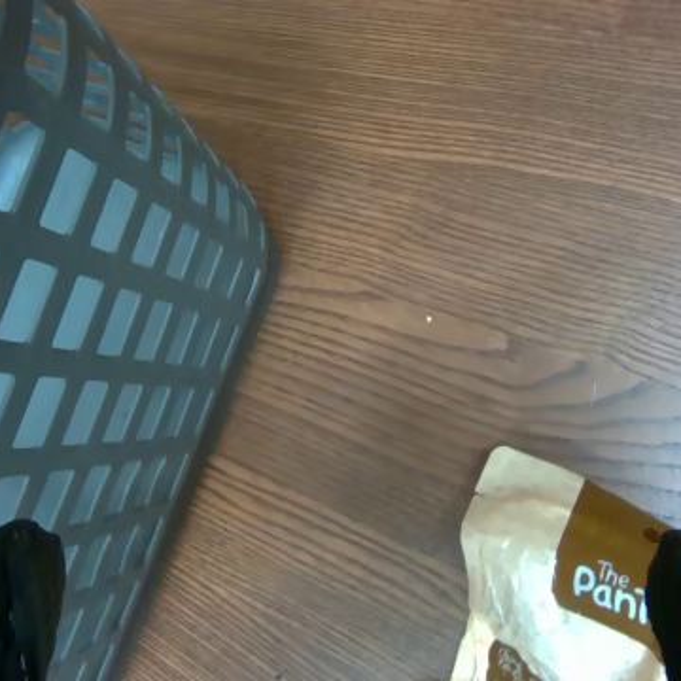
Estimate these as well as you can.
In the wrist camera view, aligning the jaws with the grey basket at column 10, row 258 takes a move of 9.7 centimeters left and 1.6 centimeters up.
In the gripper's forward direction, the gap from the tips to the grey basket measures 9.7 centimeters.
